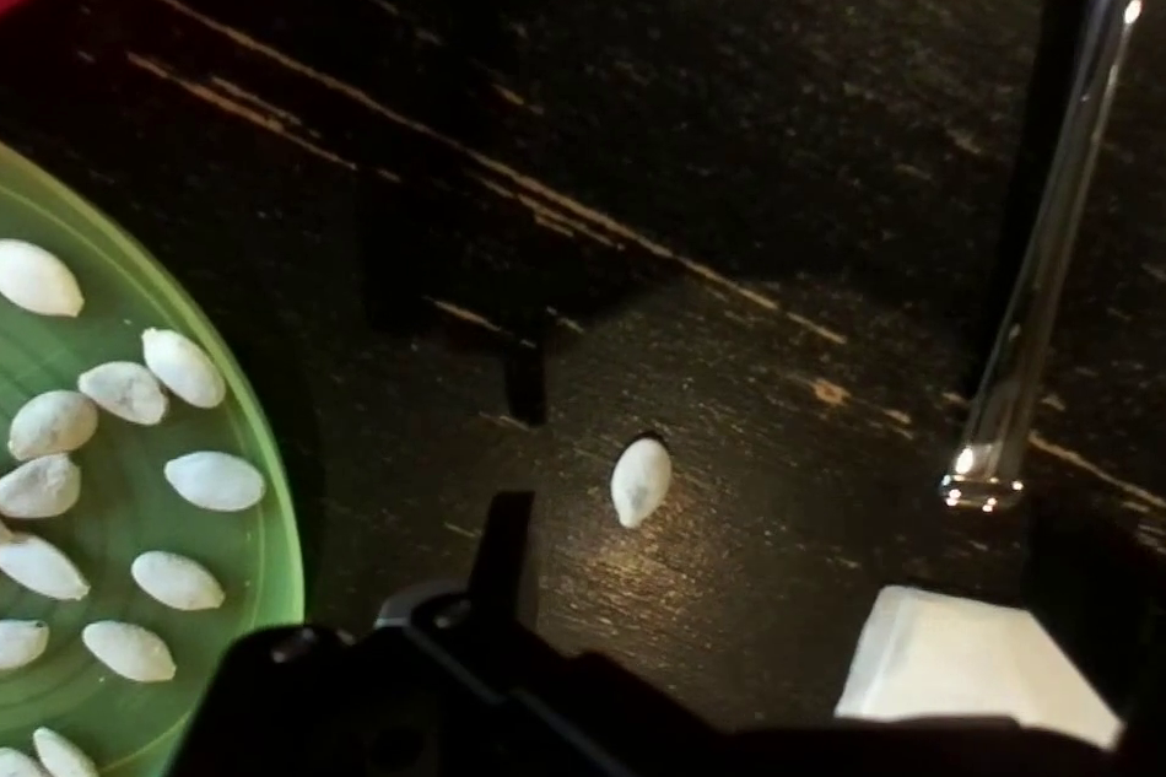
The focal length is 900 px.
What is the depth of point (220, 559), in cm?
19.7
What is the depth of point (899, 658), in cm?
21.0
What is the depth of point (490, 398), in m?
0.19
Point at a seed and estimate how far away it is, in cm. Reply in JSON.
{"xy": [124, 646], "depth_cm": 20.0}
